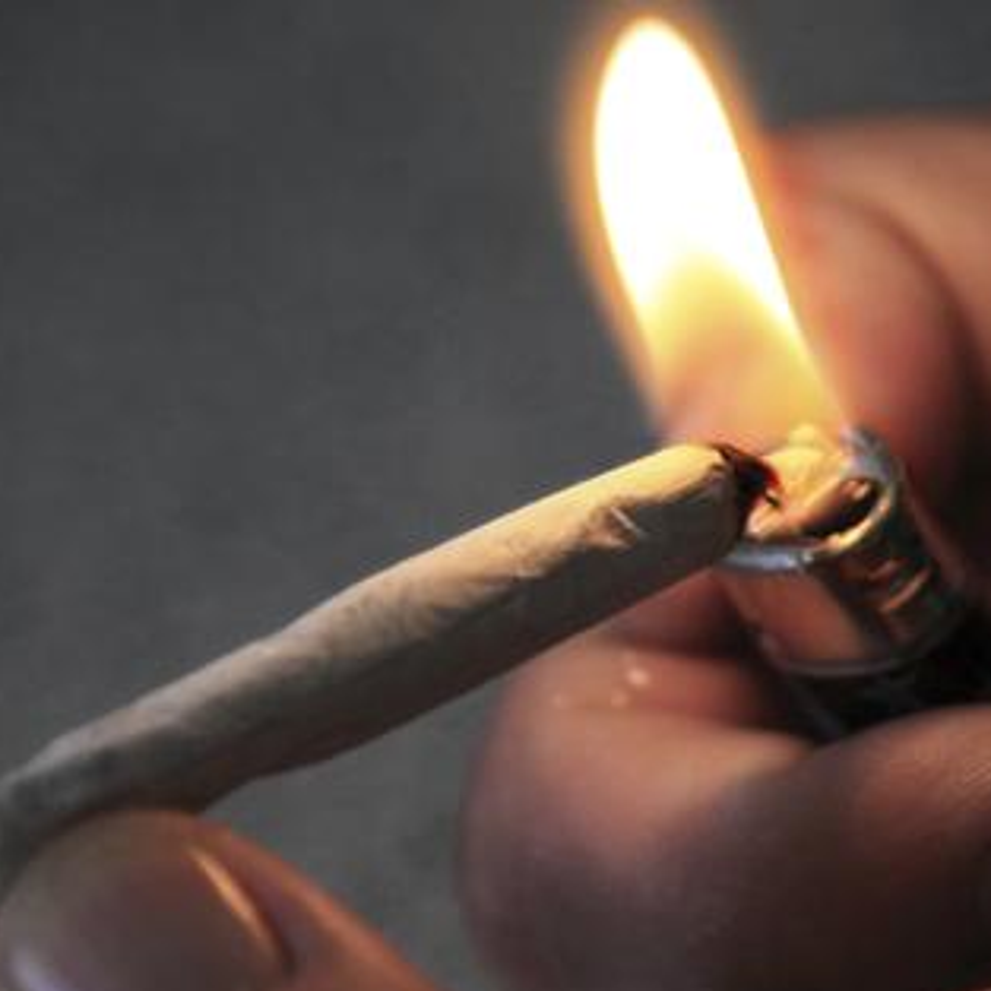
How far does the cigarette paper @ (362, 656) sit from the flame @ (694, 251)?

Approximately 6.8 cm.

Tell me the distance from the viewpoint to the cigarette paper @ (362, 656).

Maybe 19.5 cm.

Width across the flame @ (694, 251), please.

1.2 cm or so.

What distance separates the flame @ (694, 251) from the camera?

I'd estimate 25.3 cm.

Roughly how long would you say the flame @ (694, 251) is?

Roughly 3.3 cm.

